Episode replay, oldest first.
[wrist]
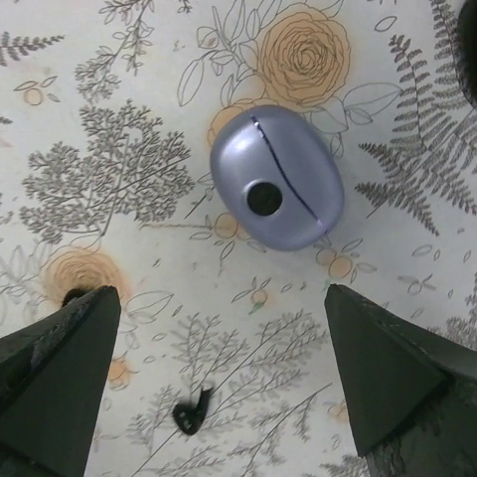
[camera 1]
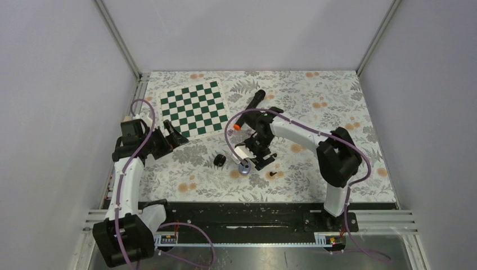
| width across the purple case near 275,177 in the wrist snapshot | 0.05 meters |
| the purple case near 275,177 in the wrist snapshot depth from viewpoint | 0.17 meters |
